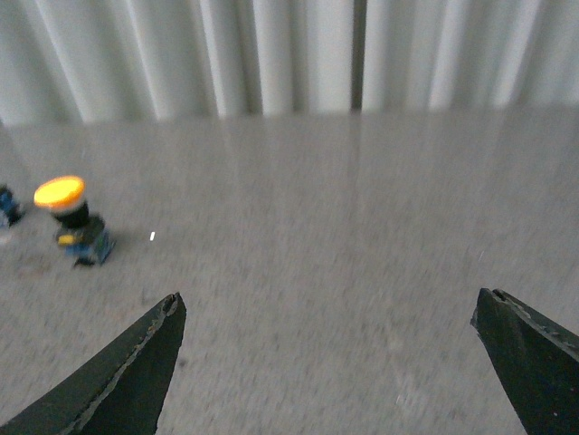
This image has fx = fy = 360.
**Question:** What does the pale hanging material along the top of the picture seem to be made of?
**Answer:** It seems to be made of fabric, like a curtain.

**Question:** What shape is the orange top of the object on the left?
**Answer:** The orange top is round, like a flat disc.

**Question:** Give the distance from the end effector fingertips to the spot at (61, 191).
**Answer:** 275 mm

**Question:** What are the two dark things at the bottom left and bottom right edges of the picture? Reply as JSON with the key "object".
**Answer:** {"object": "gripper fingers"}

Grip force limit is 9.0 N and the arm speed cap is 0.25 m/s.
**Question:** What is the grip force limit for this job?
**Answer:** The grip force limit is 9.0 N.

